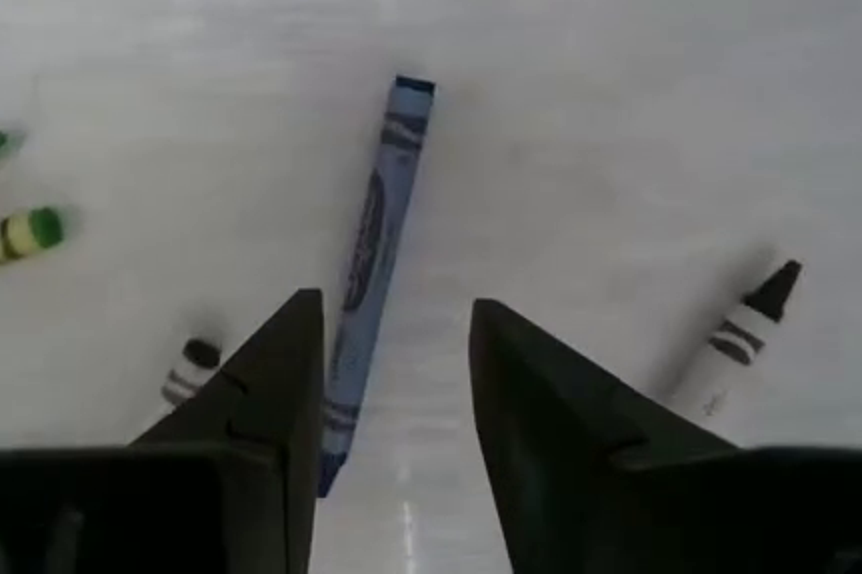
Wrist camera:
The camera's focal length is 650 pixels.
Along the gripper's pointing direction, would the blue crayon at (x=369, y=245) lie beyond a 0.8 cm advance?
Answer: Yep
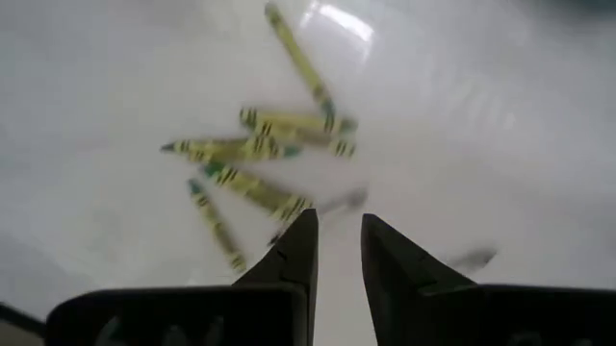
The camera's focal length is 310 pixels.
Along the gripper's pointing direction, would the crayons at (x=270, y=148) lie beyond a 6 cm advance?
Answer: Yep
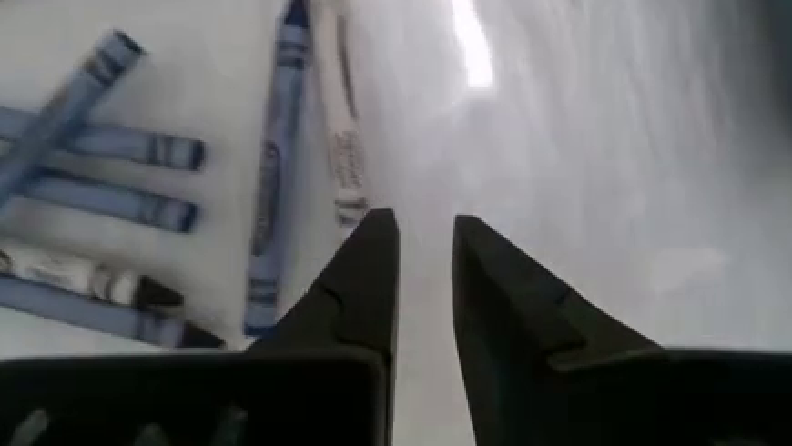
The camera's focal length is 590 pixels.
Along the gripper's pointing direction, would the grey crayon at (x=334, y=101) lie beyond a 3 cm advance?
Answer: Yep
